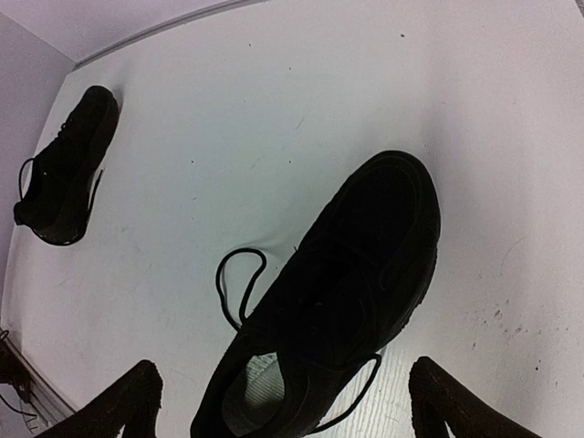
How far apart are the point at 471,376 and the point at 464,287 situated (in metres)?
0.079

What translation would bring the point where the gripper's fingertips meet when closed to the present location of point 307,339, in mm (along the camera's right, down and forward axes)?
(12, 22, 87)

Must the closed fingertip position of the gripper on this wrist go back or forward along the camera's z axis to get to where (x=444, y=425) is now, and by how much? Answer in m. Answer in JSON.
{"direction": "back", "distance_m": 0.019}

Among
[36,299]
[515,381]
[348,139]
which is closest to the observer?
[515,381]

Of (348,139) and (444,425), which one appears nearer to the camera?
(444,425)

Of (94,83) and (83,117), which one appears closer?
(83,117)

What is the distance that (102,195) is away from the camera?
44.1cm

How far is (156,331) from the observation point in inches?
13.43

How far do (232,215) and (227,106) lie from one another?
0.148m

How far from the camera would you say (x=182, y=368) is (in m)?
0.317

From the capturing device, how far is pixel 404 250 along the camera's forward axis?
203 millimetres

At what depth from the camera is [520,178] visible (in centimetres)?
23.3

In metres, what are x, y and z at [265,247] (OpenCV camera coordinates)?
(-0.020, 0.028, 0.313)

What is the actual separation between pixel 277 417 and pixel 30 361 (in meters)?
0.609

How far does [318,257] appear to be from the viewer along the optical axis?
0.687ft

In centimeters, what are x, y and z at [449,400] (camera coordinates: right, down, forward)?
(4.3, 4.8, 6.6)

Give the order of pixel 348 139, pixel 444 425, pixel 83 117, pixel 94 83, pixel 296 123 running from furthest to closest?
pixel 94 83
pixel 83 117
pixel 296 123
pixel 348 139
pixel 444 425

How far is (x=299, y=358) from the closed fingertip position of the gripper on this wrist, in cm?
8.9

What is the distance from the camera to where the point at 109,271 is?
1.297ft

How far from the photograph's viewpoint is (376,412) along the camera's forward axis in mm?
236

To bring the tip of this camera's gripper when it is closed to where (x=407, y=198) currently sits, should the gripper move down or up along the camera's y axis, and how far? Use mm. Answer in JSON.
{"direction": "up", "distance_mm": 66}

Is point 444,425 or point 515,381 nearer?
point 444,425

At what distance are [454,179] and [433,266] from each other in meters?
0.084

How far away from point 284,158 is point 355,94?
0.344 feet

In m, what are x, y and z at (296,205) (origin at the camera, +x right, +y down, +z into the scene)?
(0.011, -0.013, 0.311)

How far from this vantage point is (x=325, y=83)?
33.3 cm

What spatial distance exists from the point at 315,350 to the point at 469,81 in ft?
0.980
